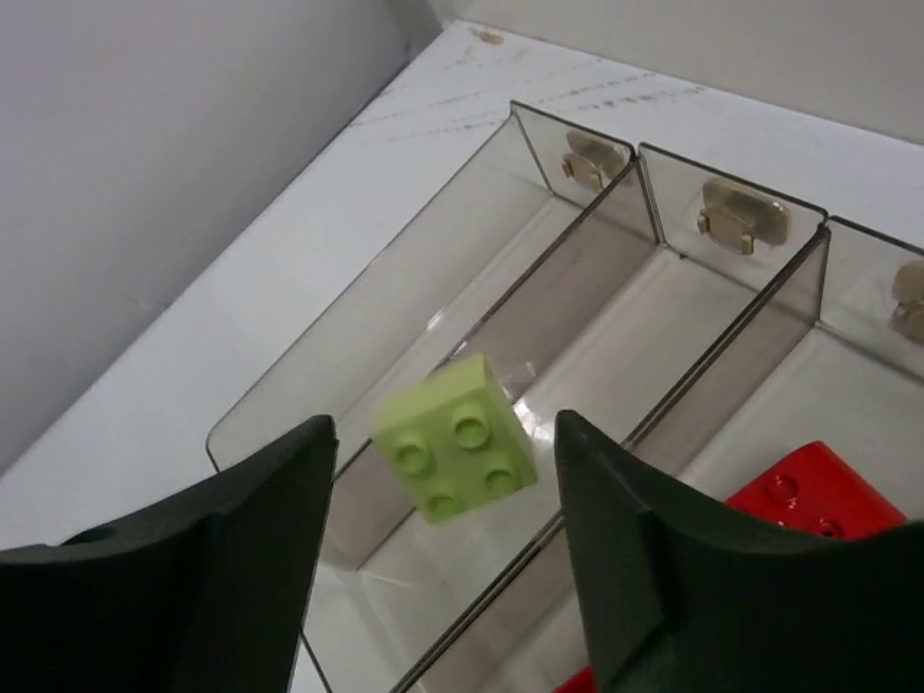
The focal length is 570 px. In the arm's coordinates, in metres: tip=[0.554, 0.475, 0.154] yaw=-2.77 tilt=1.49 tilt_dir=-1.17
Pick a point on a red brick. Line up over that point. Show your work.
Red brick: at (803, 484)
Going straight down, the gripper lands at: (567, 541)
Error right in the picture: about 0.086 m
Error up in the picture: about -0.006 m (measured in the arm's xy plane; from this camera angle, the point appears above the landing spot)
Picture right, in the arm's axes = (cos(yaw), sin(yaw)) = (cos(-2.77), sin(-2.77)) = (-0.932, -0.363)
Picture up, in the arm's axes = (-sin(yaw), cos(yaw)) = (0.363, -0.932)
Move = error right * picture right + error up * picture up = 0.086 * (-0.932, -0.363) + (-0.006) * (0.363, -0.932) = (-0.082, -0.026) m
Target = tip + move = (0.554, 0.475) + (-0.082, -0.026) = (0.472, 0.449) m
Distance to move = sqrt((-0.082)^2 + (-0.026)^2) = 0.086 m
Lined up before moving (within 0.02 m)? 0.086 >= 0.02, so no
